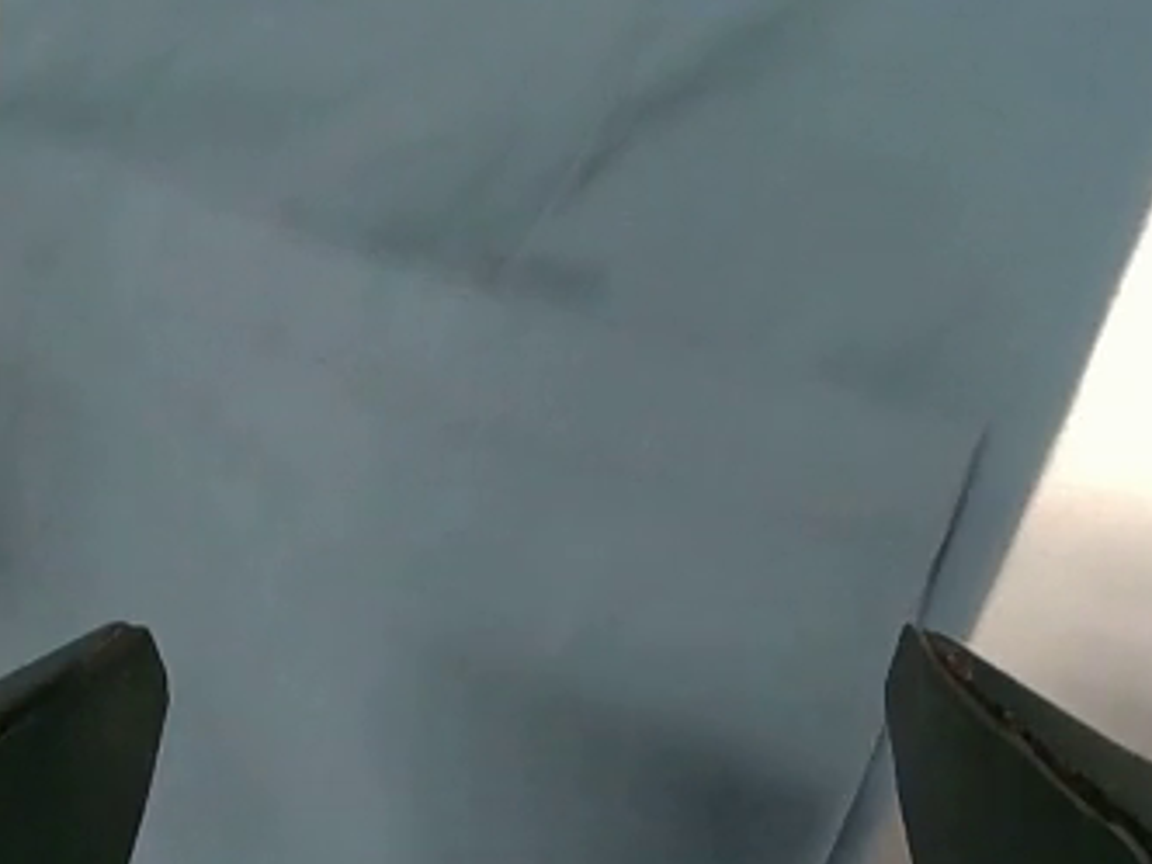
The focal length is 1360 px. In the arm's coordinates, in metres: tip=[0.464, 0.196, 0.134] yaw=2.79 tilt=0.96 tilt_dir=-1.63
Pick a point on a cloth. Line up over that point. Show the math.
Cloth: at (574, 109)
Going straight down, the gripper lands at: (785, 604)
Error right in the image ≈ -0.043 m
Error up in the image ≈ 0.098 m
Image right, in the arm's axes = (cos(yaw), sin(yaw)) = (cos(2.79), sin(2.79)) = (-0.939, 0.344)
Image up, in the arm's axes = (-sin(yaw), cos(yaw)) = (-0.344, -0.939)
Move = error right × image right + error up × image up = -0.043 × (-0.939, 0.344) + 0.098 × (-0.344, -0.939) = (0.007, -0.107) m
Target = tip + move = (0.464, 0.196) + (0.007, -0.107) = (0.471, 0.089) m
Distance to move = √(0.007² + (-0.107)²) = 0.107 m
Lined up before the move (within 0.02 m)? 0.107 ≥ 0.02, so no
